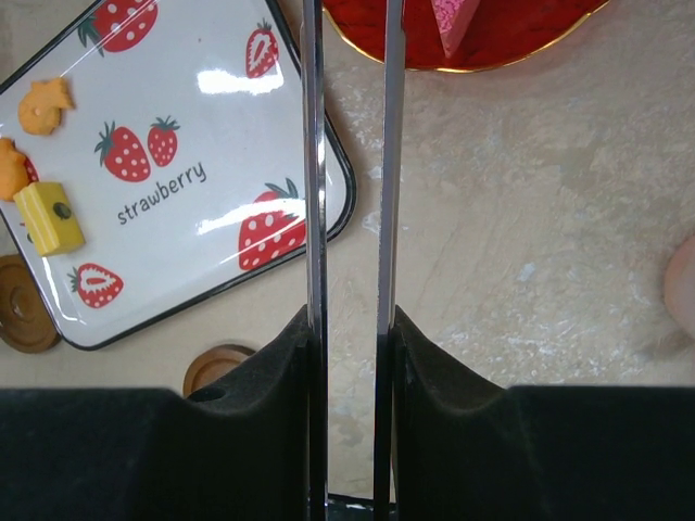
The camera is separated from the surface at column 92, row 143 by 397 mm.
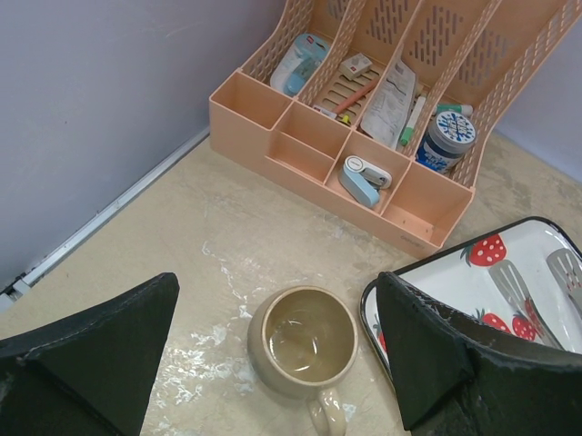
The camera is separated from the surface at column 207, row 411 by 336 mm.
